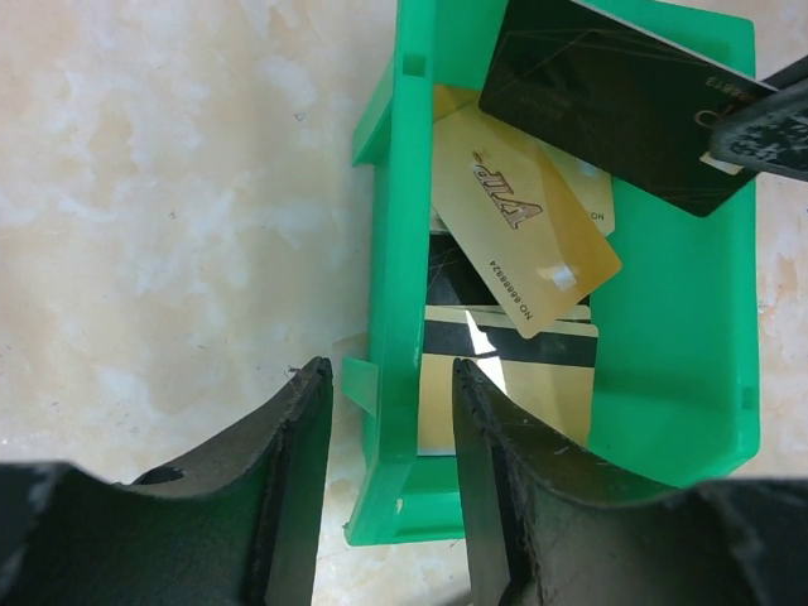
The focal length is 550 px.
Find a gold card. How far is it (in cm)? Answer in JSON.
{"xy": [533, 243], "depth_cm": 20.2}
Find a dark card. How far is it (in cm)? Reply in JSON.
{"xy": [596, 87], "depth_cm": 15.5}
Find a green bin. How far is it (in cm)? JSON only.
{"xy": [674, 312], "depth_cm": 19.0}
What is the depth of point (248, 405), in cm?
20.8
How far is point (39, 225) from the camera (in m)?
0.195
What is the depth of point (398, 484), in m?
0.150
